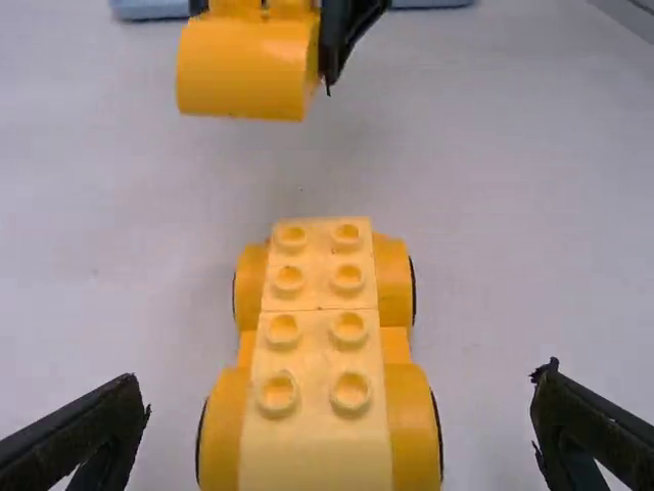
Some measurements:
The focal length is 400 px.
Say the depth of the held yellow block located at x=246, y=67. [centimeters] Around 9.5 cm.
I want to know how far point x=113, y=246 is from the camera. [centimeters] That's 18.2 cm.
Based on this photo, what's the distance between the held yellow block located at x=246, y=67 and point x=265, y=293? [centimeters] Roughly 5.7 cm.
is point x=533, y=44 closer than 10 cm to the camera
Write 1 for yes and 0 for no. 0
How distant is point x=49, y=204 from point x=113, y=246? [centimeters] About 5.7 cm apart.
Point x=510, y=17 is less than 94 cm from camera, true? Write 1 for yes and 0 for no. 1
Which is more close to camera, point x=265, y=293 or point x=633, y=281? Closer: point x=265, y=293
